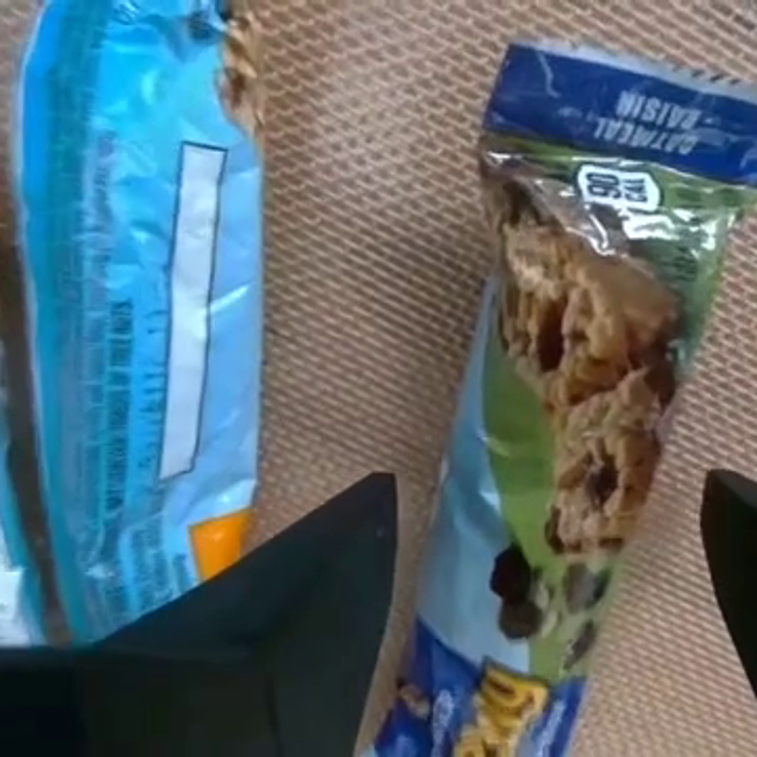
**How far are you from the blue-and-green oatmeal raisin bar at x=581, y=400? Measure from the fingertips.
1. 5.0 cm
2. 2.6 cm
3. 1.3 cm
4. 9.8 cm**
2.

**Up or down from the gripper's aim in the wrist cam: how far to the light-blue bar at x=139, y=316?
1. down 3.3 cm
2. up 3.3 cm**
2.

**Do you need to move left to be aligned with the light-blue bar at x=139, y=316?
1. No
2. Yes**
2.

